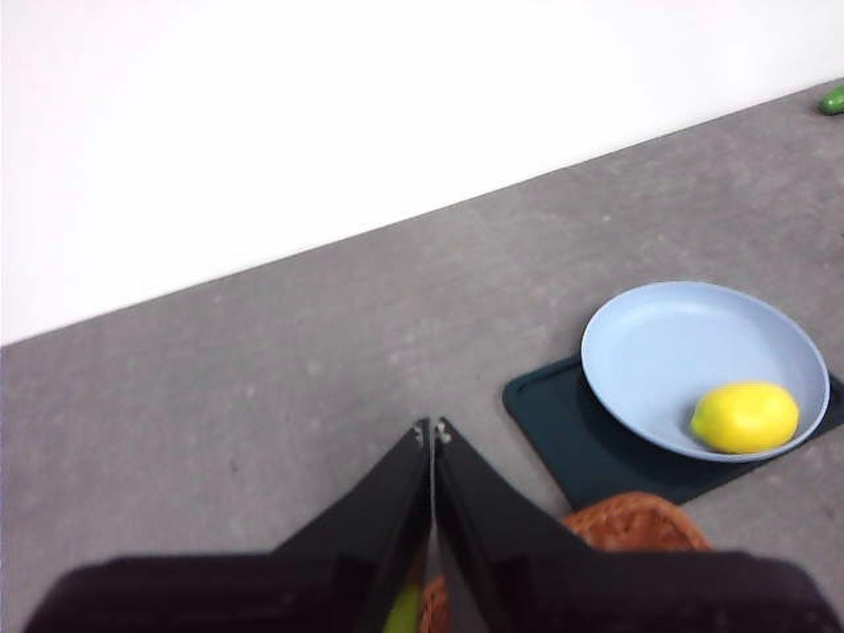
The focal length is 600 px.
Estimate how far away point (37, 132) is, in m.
0.580
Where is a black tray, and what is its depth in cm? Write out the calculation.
Position in the image: (599, 460)
Edge pixels: (503, 391), (694, 496)
Size in pixels = √((694 - 503)² + (496 - 391)²) = 218 px
Real size ≈ 17.8 cm
Depth = focal length · real size / size in pixels = 600 · 17.8 / 218 = 49.0 cm
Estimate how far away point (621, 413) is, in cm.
52.6
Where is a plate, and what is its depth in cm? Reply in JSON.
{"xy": [666, 342], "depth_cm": 58.3}
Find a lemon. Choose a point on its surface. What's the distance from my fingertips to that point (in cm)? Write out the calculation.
Where the fingertips would meet: at (431, 438), depth ≈ 13.3 cm
Lemon: at (743, 416), depth ≈ 45.9 cm
Ahead = object depth - fingertip depth = 45.9 - 13.3 = 32.6 cm
Right of the fingertips ≈ 23.7 cm
Down from the fingertips ≈ 4.8 cm
Straight-line distance = √(ahead² + right² + down²) = √(32.6² + 23.7² + 4.8²) = 40.6 cm
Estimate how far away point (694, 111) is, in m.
0.881
